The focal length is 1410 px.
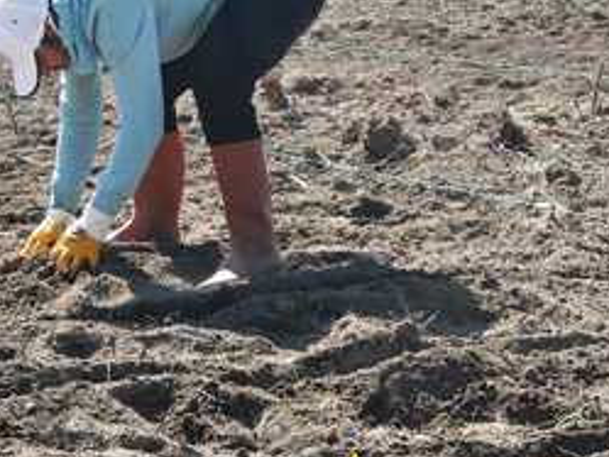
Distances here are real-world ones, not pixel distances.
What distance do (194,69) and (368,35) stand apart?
23.0ft

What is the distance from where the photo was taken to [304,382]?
3966mm

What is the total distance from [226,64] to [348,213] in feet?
3.98

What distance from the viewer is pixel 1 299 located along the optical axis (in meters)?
4.74

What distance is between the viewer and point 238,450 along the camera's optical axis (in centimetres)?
353

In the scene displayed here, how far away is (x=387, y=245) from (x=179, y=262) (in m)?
0.78

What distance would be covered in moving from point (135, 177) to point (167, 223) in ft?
2.74

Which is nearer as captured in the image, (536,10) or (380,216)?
(380,216)

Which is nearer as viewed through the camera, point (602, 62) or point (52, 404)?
point (52, 404)

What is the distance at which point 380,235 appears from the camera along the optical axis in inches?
217

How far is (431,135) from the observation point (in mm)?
7185

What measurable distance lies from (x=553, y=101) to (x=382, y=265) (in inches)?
138

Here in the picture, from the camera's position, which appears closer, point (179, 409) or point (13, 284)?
point (179, 409)

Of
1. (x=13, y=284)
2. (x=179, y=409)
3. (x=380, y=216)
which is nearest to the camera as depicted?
(x=179, y=409)

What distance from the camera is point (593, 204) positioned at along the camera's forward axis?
231 inches

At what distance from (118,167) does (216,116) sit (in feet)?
1.50

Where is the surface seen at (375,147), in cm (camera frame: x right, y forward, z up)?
(35, 685, 39)

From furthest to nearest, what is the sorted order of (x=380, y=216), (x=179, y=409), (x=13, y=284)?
(x=380, y=216) > (x=13, y=284) > (x=179, y=409)

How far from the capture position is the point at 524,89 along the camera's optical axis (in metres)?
8.81

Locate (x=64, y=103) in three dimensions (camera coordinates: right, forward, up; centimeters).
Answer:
(-84, 509, 44)

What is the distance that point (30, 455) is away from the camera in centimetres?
348

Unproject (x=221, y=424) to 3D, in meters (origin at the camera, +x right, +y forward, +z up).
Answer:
(-0.21, 3.72, -0.51)

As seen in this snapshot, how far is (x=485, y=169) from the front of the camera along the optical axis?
6.45 m
